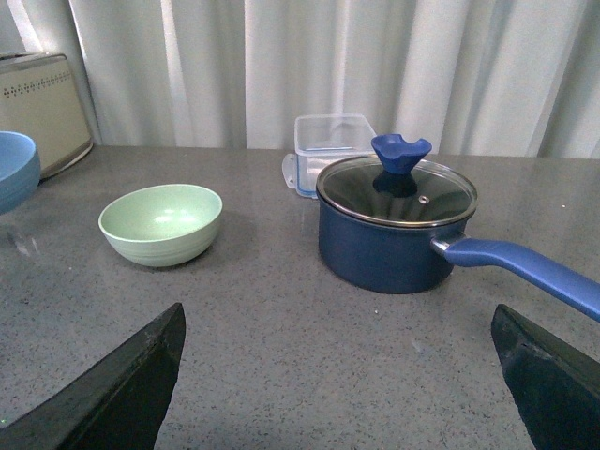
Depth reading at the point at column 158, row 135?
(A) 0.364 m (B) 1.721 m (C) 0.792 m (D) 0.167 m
(C)

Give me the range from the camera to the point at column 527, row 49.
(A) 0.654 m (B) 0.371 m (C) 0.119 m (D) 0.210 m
(A)

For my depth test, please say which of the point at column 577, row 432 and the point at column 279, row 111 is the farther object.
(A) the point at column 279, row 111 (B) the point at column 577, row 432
(A)

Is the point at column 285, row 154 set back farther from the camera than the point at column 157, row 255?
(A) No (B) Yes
(B)

